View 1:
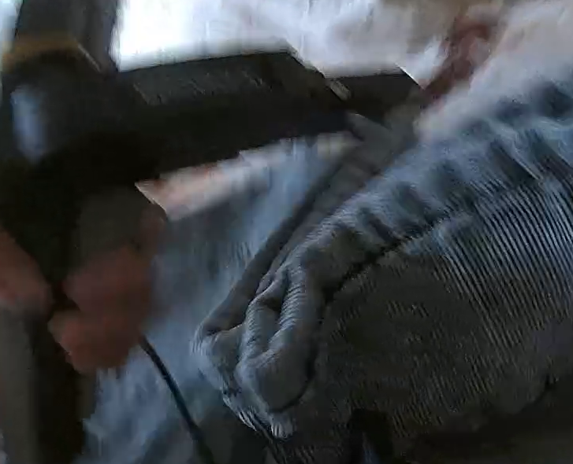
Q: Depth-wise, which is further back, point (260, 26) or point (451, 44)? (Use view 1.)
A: Point (260, 26).
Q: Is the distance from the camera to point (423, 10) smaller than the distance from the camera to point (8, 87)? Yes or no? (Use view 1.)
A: No.
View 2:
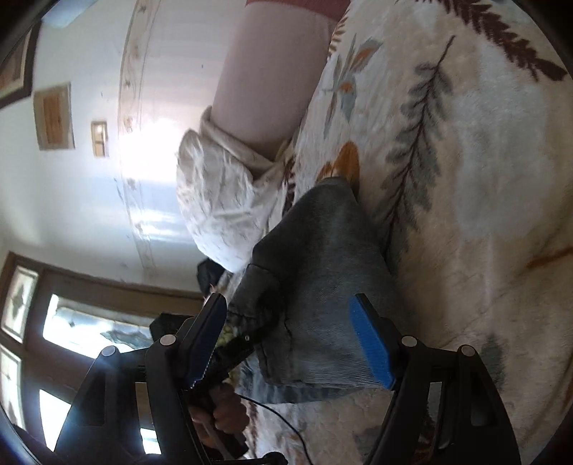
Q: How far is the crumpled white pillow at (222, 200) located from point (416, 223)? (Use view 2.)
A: Around 420 mm.
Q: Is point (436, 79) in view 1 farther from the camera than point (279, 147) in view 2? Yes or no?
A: No.
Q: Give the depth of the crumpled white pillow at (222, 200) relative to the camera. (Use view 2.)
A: Around 476 mm.
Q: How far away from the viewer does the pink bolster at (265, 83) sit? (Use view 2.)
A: Around 357 mm.
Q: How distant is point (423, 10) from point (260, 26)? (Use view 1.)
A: Around 137 mm.
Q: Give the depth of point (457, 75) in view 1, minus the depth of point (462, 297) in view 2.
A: 213 mm.
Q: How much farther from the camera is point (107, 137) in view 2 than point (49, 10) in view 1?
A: 455 mm.
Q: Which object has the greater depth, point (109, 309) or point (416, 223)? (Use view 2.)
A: Point (109, 309).
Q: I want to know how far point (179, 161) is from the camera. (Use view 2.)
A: Around 509 mm.
